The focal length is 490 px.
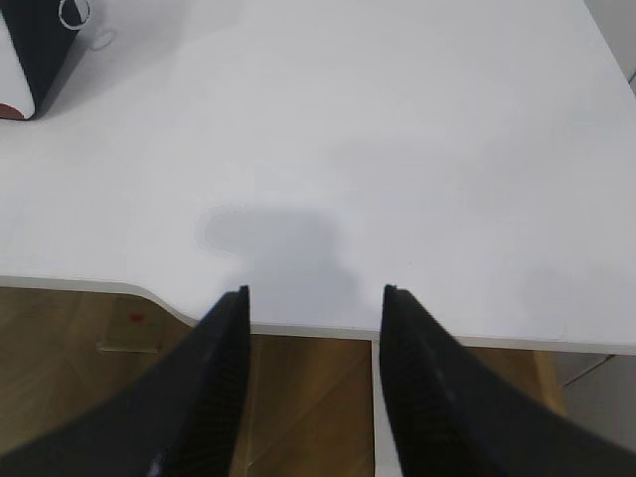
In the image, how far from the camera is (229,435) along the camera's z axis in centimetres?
9.8

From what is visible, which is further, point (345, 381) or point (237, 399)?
point (345, 381)

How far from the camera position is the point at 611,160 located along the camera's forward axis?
443mm

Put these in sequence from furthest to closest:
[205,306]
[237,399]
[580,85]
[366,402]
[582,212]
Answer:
[366,402] > [580,85] > [582,212] > [205,306] > [237,399]

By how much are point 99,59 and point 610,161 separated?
0.48 meters

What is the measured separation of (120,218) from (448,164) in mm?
269

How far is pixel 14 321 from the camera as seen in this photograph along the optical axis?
3.732 feet

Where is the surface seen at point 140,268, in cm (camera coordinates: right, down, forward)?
(-12.4, 3.3, 33.7)

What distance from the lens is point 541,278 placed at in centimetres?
36.1

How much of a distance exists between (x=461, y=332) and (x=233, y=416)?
25.9cm

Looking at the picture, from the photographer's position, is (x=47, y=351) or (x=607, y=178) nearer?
(x=607, y=178)

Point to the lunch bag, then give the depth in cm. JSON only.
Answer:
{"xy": [35, 45], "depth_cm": 38.3}

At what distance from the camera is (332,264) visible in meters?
0.35

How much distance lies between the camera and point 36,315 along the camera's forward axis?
3.776 feet

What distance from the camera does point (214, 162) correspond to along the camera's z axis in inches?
15.68

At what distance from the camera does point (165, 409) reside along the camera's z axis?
0.07m

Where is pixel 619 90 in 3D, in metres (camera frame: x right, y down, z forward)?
(0.307, -0.133, 0.505)

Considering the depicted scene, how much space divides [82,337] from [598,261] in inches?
43.27
